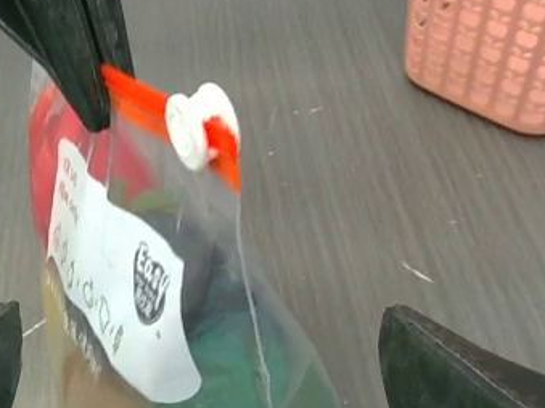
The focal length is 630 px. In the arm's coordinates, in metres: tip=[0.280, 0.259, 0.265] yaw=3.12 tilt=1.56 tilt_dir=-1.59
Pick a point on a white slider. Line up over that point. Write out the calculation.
White slider: at (188, 113)
Going straight down, the gripper lands at: (201, 359)
Gap right in the image ≈ -0.001 m
Gap up in the image ≈ 0.024 m
Image right, in the arm's axes = (cos(yaw), sin(yaw)) = (cos(3.12), sin(3.12)) = (-1.000, 0.022)
Image up, in the arm's axes = (-sin(yaw), cos(yaw)) = (-0.022, -1.000)
Move = gap right * image right + gap up * image up = -0.001 * (-1.000, 0.022) + 0.024 * (-0.022, -1.000) = (0.000, -0.024) m
New position = tip + move = (0.280, 0.259) + (0.000, -0.024) = (0.280, 0.235) m
Length of the move = sqrt(0.000^2 + (-0.024)^2) = 0.024 m
Lined up before the move (within 0.02 m)? 0.024 >= 0.02, so no
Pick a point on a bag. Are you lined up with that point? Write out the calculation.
Bag: at (148, 212)
Going straight down, the gripper lands at: (201, 359)
Gap right in the image ≈ -0.013 m
Gap up in the image ≈ 0.029 m
Image right, in the arm's axes = (cos(yaw), sin(yaw)) = (cos(3.12), sin(3.12)) = (-1.000, 0.022)
Image up, in the arm's axes = (-sin(yaw), cos(yaw)) = (-0.022, -1.000)
Move = gap right * image right + gap up * image up = -0.013 * (-1.000, 0.022) + 0.029 * (-0.022, -1.000) = (0.012, -0.029) m
New position = tip + move = (0.280, 0.259) + (0.012, -0.029) = (0.292, 0.230) m
Length of the move = sqrt(0.012^2 + (-0.029)^2) = 0.031 m
Lined up (within 0.02 m)? 0.031 >= 0.02, so no
